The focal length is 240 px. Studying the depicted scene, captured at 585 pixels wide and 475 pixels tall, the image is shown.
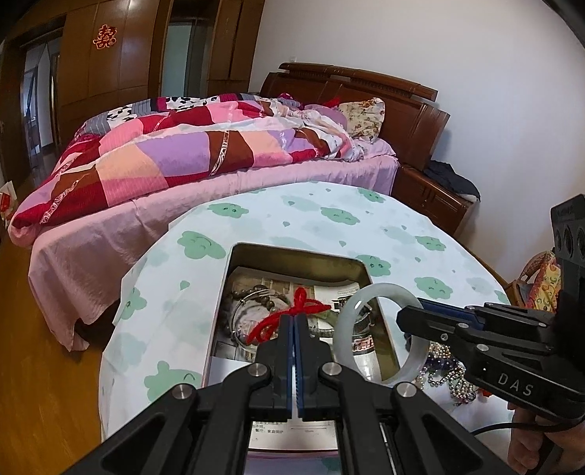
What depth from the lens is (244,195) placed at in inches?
16.44

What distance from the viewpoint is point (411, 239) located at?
402mm

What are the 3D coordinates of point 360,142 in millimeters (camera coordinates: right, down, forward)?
(434, -613, 1425)

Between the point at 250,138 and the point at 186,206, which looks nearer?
the point at 186,206

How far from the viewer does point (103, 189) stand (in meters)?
0.55

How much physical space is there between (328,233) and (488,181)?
1.63 meters

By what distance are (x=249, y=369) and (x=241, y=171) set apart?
86.9 cm

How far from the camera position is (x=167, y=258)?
26.2 centimetres

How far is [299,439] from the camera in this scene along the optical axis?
0.440 feet

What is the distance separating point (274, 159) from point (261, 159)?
0.215 feet

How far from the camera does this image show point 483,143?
3.910 feet

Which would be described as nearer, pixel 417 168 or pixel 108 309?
pixel 108 309

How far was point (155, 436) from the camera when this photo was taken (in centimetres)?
4.3

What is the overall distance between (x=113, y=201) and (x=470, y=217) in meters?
2.02

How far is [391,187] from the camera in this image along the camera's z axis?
1.49 metres

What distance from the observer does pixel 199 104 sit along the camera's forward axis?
1.67m

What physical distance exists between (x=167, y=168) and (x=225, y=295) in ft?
2.05

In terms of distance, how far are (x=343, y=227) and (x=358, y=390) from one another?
344mm

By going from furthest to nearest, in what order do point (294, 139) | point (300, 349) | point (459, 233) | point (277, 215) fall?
point (459, 233), point (294, 139), point (277, 215), point (300, 349)

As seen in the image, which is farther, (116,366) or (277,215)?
(277,215)

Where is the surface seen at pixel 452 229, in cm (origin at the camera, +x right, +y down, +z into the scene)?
(96.9, -7.2, 123.4)

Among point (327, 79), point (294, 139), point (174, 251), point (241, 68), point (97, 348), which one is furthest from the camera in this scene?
point (241, 68)

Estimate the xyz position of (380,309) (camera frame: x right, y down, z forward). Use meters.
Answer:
(0.082, 0.065, 0.206)
